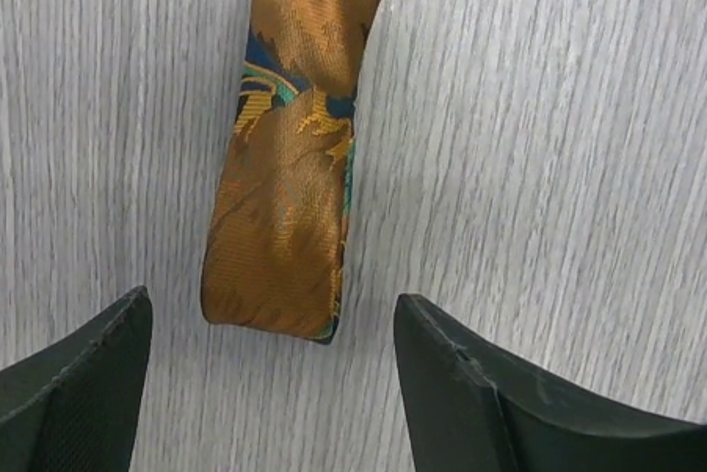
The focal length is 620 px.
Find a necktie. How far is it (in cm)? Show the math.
Location: (271, 272)
Edges: (243, 76), (355, 93)
Size in pixels = sqrt((355 - 243)**2 + (93 - 76)**2) = 113 px
True size ~ 2.4 cm
Depth = focal length * true size / size in pixels = 620 * 2.4 / 113 = 13.2 cm
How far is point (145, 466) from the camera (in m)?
0.19
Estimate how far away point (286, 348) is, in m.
0.17
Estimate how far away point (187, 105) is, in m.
0.16
